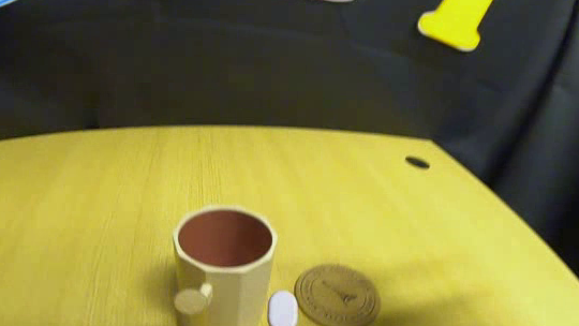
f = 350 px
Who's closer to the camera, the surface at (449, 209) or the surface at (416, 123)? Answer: the surface at (449, 209)
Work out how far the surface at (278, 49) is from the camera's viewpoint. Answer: 0.575 m
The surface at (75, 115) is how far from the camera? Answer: 0.566 m
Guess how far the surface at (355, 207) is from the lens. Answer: 0.476 m
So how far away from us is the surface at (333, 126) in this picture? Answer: 0.711 m
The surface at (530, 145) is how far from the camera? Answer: 0.759 m
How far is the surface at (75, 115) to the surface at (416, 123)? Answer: 0.707 m
